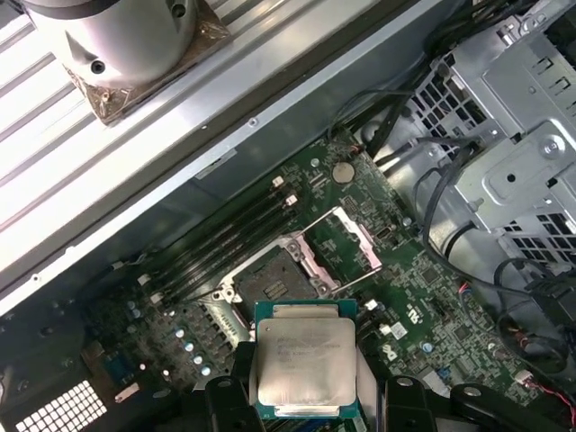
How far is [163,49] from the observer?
1.088 feet

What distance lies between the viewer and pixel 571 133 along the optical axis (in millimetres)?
248

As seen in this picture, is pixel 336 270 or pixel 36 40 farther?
pixel 36 40

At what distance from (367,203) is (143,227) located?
0.194 m

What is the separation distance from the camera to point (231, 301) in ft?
1.060

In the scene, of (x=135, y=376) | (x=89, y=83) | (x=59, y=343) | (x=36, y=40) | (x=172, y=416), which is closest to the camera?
(x=172, y=416)

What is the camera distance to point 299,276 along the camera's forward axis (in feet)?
1.059

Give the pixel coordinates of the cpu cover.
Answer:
(360,234)

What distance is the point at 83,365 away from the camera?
0.961 feet

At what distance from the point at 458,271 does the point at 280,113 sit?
226 mm

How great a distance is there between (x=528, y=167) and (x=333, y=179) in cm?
15.1

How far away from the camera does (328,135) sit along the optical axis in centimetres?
31.3

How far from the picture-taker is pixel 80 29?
0.931 ft

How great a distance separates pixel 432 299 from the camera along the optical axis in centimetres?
32.2

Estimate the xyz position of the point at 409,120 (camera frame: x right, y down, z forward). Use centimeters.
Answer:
(12.3, -9.9, 35.2)

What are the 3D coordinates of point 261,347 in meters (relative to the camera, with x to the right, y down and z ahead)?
(-0.011, 0.055, 0.155)

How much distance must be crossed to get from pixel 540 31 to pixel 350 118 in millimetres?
154

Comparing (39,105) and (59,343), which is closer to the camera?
(59,343)
